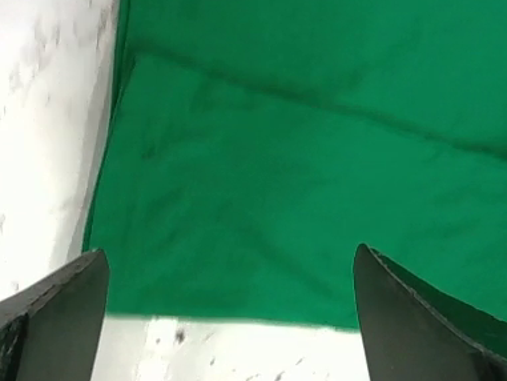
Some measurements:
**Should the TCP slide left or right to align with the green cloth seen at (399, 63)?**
Right

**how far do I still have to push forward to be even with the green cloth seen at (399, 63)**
0.155 metres

